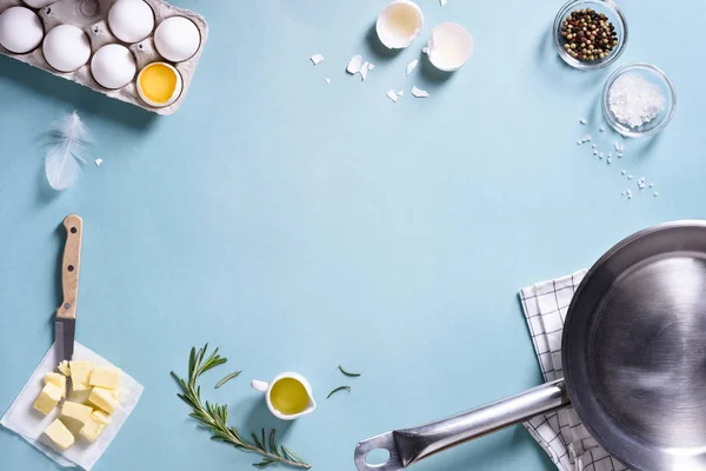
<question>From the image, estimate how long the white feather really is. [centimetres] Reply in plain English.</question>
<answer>Approximately 7.7 centimeters.</answer>
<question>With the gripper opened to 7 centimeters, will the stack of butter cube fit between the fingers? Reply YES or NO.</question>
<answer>NO</answer>
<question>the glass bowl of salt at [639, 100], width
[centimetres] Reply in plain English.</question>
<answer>Around 7.2 centimeters across.</answer>
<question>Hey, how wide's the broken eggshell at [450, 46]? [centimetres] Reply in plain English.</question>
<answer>Something like 4.3 centimeters.</answer>
